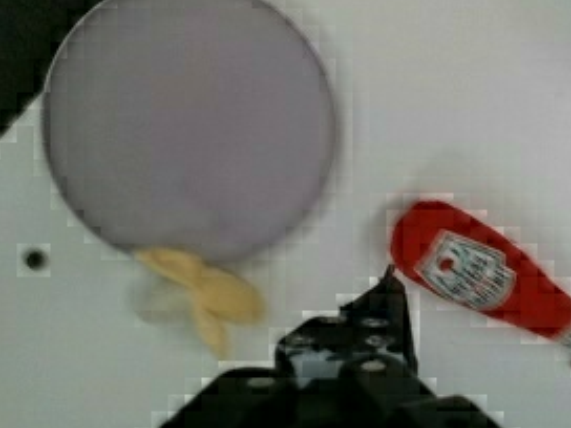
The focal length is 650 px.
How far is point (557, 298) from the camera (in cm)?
55.3
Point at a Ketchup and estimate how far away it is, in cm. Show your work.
Position in the image: (481, 277)
Edge pixels: (477, 311), (512, 241)
Apparent size = √((512 - 477)² + (311 - 241)²) = 78 px
Actual size ≈ 6.7 cm
Distance from the camera = focal length × actual size / apparent size = 650 × 6.7 / 78 = 55.8 cm
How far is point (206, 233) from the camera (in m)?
0.547
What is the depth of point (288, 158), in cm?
55.2
